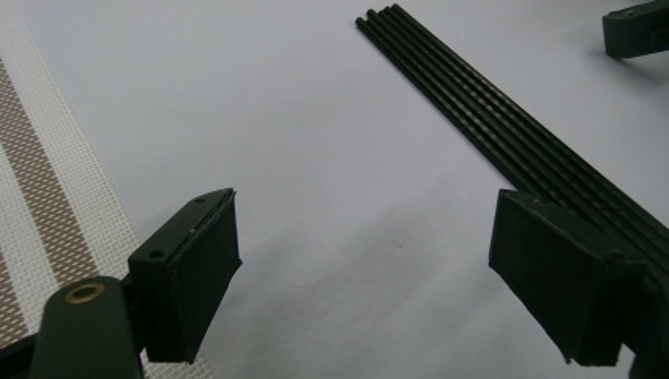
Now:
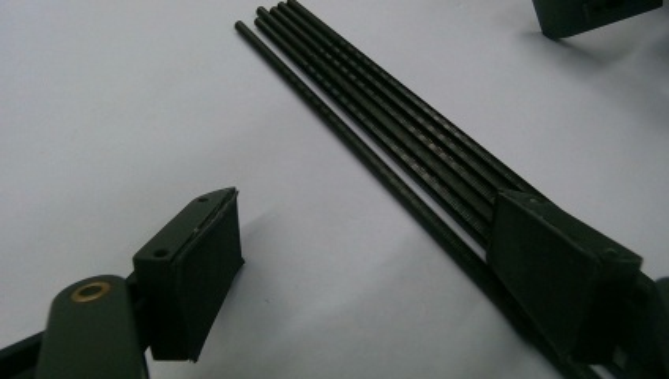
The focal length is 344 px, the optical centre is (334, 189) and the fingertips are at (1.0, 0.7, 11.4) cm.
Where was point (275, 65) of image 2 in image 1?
[387, 59]
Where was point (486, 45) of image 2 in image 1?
[559, 58]
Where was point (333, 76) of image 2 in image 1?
[437, 73]
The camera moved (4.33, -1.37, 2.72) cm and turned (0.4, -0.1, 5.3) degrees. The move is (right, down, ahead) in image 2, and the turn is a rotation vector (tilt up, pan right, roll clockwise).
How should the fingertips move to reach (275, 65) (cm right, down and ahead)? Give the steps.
Same point in image 1: (387, 59)
Lens distortion: small
With the camera's turn undone = (387, 59) rotated by (-0.4, 0.1, -5.3) degrees = (375, 57)
Disparity in x = 375 - 275 = 100 px
Pixels from centre = 375 - 334 = 41 px
Depth = (focal length · move right - pixels from centre · move ahead) / disparity = (344 · 4.33 - 41 · 2.72) / 100 = (1489.52 - 111.52) / 100 = 1378 / 100 = 13.8 cm
Right of the camera = (x - centre x) · depth / focal length = (275 - 334) · 13.8 / 344 = -2.4 cm
Down from the camera = (y - centre y) · depth / focal length = (65 - 189) · 13.8 / 344 = -5.0 cm
From the fingertips = (right, down, depth) - fingertips = (-2.4, -5.0, 13.8) - (1.0, 0.7, 11.4) = (-3.4, -5.7, 2.4) cm
Between the fingers? no
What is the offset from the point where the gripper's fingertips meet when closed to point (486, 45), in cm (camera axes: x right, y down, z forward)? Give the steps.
Same point in image 1: (559, 58)
Lens distortion: small
With the camera's turn undone = (559, 58) rotated by (-0.4, 0.1, -5.3) degrees = (546, 40)
Disparity in x = 546 - 486 = 60 px
Pixels from centre = 546 - 334 = 212 px
Depth = (focal length · move right - pixels from centre · move ahead) / disparity = (344 · 4.33 - 212 · 2.72) / 60 = (1489.52 - 576.64) / 60 = 912.88 / 60 = 15.2 cm
Right of the camera ≈ 6.8 cm
Down from the camera ≈ -6.5 cm
From the fingertips = (right, down, depth) - fingertips = (6.8, -6.5, 15.2) - (1.0, 0.7, 11.4) = (5.8, -7.2, 3.8) cm
Between the fingers? no
